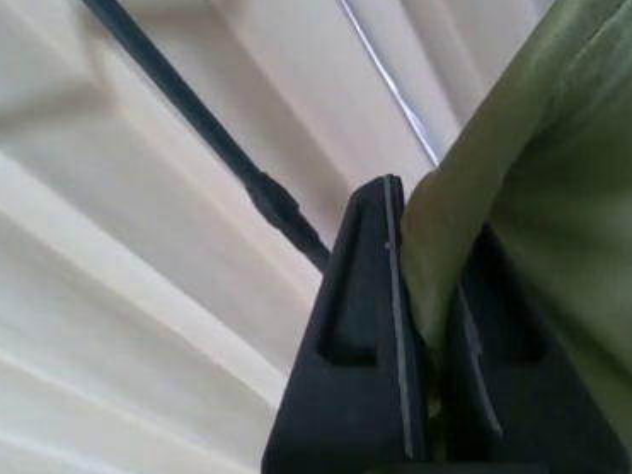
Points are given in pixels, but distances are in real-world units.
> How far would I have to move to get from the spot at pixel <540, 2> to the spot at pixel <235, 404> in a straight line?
Around 888 millimetres
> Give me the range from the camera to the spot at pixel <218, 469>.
Around 1273 millimetres
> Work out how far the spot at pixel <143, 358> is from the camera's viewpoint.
Around 974 millimetres
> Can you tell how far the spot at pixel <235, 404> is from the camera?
Around 1120 millimetres
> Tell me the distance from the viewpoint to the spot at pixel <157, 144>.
Around 723 millimetres
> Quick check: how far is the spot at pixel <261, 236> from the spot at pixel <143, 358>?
Around 311 millimetres
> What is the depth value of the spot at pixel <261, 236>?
Around 869 millimetres
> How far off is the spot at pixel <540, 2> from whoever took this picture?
Around 657 millimetres
